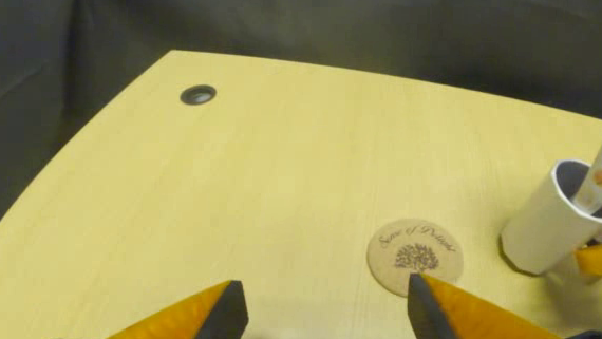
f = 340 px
Input: Camera distance of point (259, 275)? Reply in plain English.
Output: The depth of point (259, 275) is 30.4 cm.
Input: From the viewpoint of this shot, is point (384, 288) under 45 cm away?
Output: yes
Input: From where this photo was taken, how far away is point (192, 92)? Reply in plain English.
Output: Looking through the camera, point (192, 92) is about 54.0 cm away.
Input: What's the distance from my viewpoint to the desktop near (244, 176)? Reply in plain English.
Output: Looking through the camera, the desktop near (244, 176) is about 39.9 cm away.
Input: Could you estimate how far the round coaster near (414, 257) is from the camera? Reply in plain English.
Output: The distance between the lens and the round coaster near (414, 257) is 31.9 cm.
Input: how far away is point (313, 238) from the camera in this shot
Reply in plain English.
Output: Point (313, 238) sits 33.8 cm from the camera.
